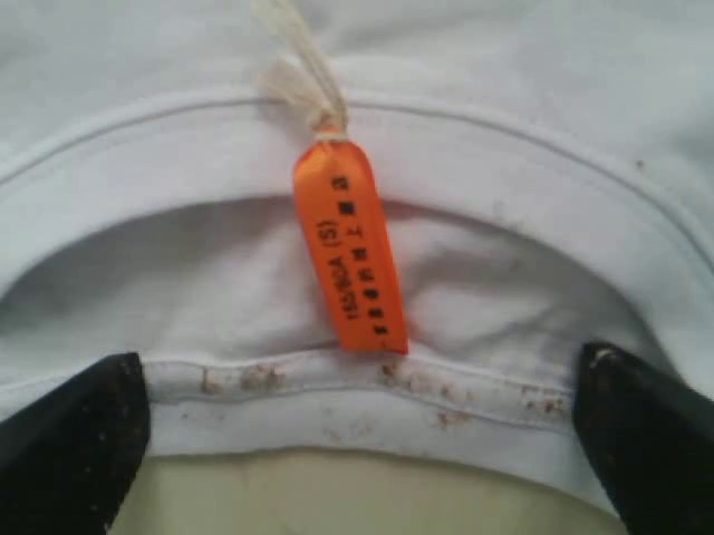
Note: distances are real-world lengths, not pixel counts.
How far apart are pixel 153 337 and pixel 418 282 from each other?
0.191 ft

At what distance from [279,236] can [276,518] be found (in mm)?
72

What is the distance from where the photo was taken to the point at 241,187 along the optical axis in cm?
10.2

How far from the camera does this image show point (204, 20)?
10.0cm

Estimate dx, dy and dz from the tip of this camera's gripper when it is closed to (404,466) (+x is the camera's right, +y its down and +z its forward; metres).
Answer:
(0.010, 0.021, 0.011)

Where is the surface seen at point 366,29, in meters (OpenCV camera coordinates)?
(0.002, -0.039, 0.099)

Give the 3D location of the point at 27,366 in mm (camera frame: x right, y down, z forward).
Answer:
(-71, 27, 121)

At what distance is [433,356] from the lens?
12.0 cm

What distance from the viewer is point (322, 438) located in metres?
0.126

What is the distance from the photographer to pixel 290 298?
0.375ft

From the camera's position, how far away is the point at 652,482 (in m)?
0.093

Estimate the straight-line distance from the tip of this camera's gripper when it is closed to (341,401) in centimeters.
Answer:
0.7

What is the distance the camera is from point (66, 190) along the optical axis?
4.14 inches

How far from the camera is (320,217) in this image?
9.8 centimetres

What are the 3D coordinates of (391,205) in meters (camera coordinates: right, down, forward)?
(0.007, -0.007, 0.106)

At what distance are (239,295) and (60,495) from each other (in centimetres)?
4.5

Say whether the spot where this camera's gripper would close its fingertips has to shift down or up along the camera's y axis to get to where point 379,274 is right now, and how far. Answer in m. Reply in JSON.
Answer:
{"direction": "up", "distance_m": 0.026}

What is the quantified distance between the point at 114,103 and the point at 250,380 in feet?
0.203

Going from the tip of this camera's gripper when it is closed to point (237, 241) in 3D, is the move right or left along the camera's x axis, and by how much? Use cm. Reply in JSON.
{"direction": "left", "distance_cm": 2.6}

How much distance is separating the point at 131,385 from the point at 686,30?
12.6cm

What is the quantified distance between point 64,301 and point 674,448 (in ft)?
0.381

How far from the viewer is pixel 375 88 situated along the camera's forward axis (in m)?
0.100
